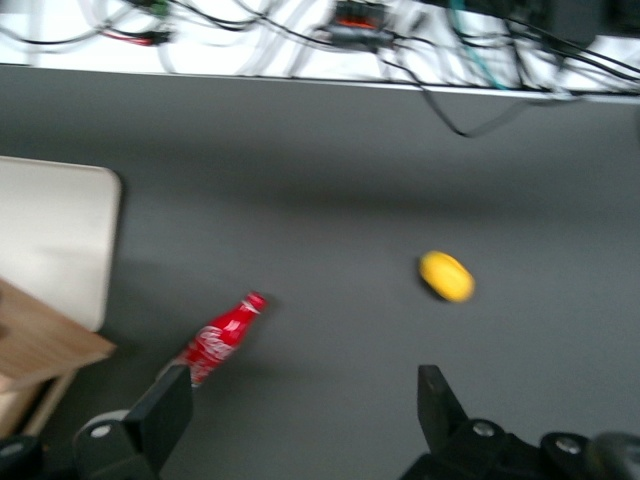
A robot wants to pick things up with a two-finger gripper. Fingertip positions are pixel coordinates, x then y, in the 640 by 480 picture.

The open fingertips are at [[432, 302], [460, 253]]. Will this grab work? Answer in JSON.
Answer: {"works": true}

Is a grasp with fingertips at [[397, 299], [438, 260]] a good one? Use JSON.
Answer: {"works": false, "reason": "finger_hits_object"}

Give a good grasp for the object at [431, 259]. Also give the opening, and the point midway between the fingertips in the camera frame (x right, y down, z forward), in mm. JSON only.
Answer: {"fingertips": [[426, 292], [460, 258]], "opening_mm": 72, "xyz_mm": [181, 53, 586]}

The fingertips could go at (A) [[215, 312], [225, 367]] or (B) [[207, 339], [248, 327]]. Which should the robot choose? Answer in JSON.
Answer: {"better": "A", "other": "too_narrow"}

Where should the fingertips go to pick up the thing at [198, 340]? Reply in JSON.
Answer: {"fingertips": [[211, 314], [244, 348]]}

